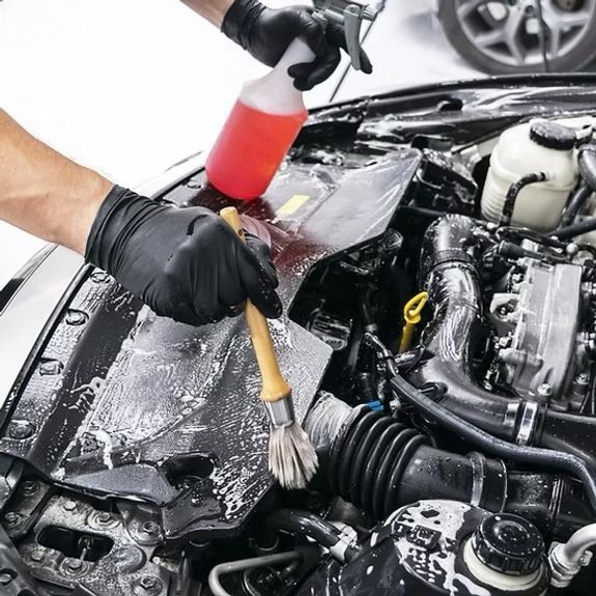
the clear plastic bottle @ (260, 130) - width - 0.08 metres
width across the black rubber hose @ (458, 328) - 0.06 metres
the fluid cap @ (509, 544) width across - 0.06 metres
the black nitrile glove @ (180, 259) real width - 0.11 metres
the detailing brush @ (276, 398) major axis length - 0.26 metres
